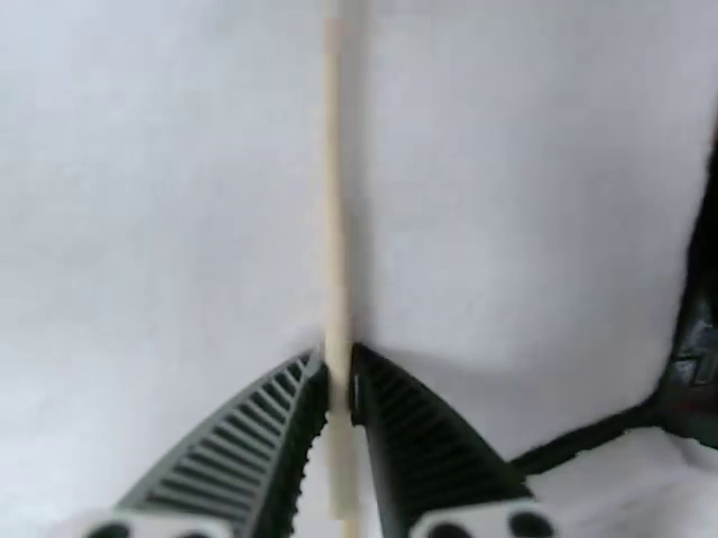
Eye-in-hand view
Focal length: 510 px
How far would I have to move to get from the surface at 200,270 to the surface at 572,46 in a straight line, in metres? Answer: My estimate is 0.080 m.
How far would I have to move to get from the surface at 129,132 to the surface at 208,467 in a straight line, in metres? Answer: My estimate is 0.061 m.
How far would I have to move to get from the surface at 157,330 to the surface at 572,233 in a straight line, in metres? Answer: My estimate is 0.093 m.
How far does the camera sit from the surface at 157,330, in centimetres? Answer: Maybe 11.4 cm.
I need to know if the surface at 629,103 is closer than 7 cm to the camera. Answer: No.
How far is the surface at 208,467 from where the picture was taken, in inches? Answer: 3.7 in from the camera.
